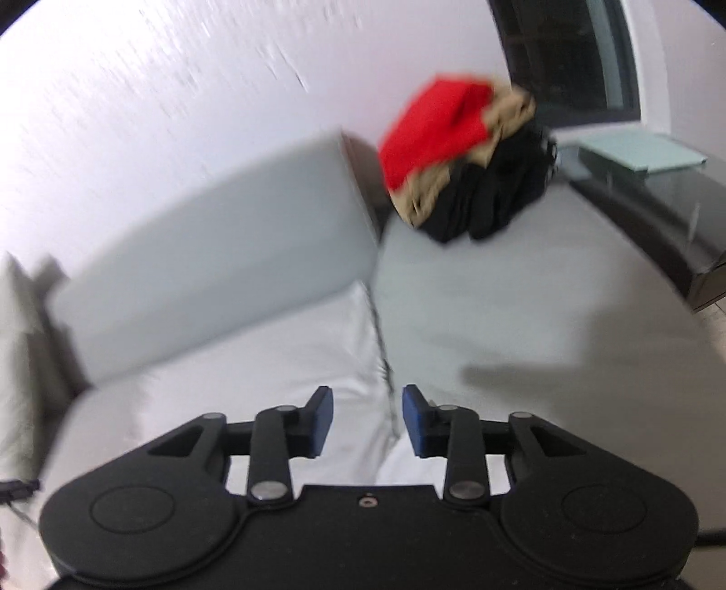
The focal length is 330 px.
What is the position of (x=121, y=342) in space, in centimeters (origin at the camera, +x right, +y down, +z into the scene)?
(-52.1, 7.1, 59.4)

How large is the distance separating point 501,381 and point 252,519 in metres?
0.215

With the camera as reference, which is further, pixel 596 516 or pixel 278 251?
pixel 278 251

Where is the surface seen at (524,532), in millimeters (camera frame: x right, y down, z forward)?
(24, 32, 37)

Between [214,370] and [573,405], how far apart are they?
1.414 feet

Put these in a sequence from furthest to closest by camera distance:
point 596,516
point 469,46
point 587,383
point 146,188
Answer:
point 146,188
point 469,46
point 587,383
point 596,516

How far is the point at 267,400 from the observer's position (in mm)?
359

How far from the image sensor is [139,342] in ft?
1.951

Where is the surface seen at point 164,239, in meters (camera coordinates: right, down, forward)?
(-0.361, -0.128, 0.532)

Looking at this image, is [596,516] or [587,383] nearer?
[596,516]

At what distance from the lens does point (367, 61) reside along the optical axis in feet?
1.606

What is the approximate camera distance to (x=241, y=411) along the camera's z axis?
14.08 inches

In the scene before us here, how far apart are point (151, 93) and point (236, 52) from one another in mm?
196

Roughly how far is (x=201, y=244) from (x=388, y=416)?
0.454m

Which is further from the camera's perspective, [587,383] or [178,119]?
[178,119]

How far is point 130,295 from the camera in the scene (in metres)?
0.559

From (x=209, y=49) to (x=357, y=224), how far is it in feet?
1.498

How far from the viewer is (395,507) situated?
47mm

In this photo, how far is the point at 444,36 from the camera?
0.458 meters

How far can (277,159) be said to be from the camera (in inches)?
19.98

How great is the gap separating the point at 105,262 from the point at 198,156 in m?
0.285

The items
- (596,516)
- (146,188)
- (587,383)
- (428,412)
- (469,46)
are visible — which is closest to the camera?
(596,516)

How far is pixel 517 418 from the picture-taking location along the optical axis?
7.7 cm
